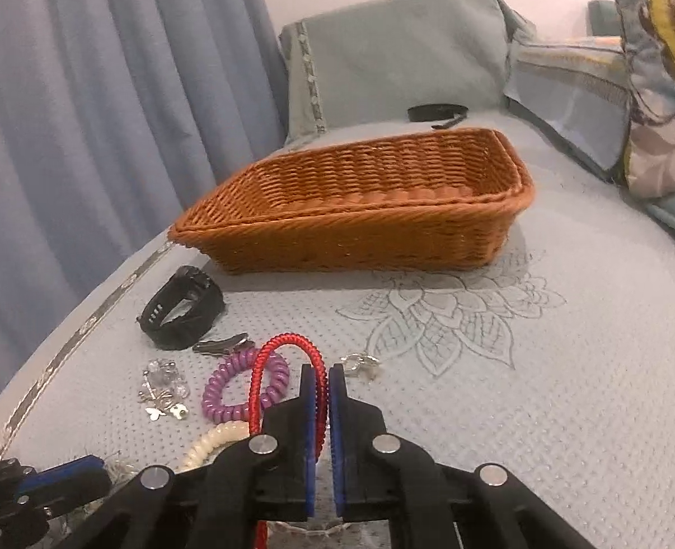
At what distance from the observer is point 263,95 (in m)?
1.084

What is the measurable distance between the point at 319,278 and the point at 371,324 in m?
0.072

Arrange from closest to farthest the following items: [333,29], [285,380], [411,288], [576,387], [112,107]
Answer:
1. [576,387]
2. [285,380]
3. [411,288]
4. [112,107]
5. [333,29]

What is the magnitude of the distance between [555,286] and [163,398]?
10.51 inches

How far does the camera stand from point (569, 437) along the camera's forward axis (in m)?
0.115

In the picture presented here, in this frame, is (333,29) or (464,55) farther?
(333,29)

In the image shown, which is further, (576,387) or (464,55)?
(464,55)

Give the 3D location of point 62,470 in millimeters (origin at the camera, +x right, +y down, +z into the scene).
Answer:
(-135, 95, 108)

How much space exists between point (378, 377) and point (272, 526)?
92 mm

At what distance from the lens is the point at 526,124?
26.65 inches

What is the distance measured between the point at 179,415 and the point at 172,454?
0.027 metres

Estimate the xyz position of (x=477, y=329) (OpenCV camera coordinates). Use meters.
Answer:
(0.080, 0.030, 0.184)

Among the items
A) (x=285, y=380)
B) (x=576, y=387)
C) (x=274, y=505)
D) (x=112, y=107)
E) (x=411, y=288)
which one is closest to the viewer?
(x=274, y=505)

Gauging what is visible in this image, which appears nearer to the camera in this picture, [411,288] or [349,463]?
[349,463]

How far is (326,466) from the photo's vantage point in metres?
0.137

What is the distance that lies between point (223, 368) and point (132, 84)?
70.4cm

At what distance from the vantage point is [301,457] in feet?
0.250

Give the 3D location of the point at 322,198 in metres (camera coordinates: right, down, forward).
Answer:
(-0.016, -0.087, 0.385)

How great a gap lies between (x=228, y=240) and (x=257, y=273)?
5.9cm

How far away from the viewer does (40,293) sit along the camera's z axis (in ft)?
1.350

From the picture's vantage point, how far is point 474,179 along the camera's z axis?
318 mm

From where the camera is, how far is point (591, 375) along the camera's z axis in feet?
0.450

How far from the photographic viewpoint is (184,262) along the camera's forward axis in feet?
1.224
